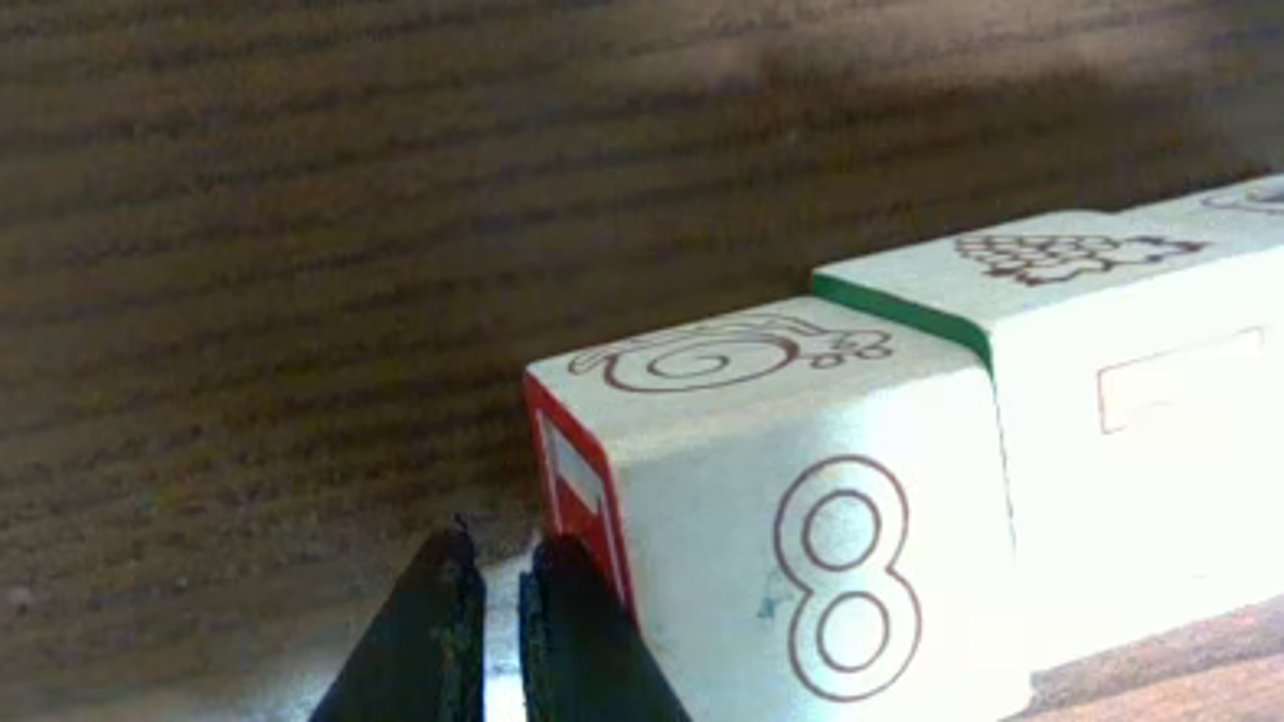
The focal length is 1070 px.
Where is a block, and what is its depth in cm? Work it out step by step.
Pixel: (772, 436)
Edge pixels: (615, 584), (1002, 490)
Apparent size = √((1002 − 615)² + (584 − 490)²) = 398 px
Physical size ≈ 3.1 cm
Depth = focal length × physical size ÷ apparent size = 1070 × 3.1 ÷ 398 = 8.3 cm
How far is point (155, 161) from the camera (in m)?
0.10
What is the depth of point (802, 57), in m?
0.11
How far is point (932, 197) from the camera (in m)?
0.11
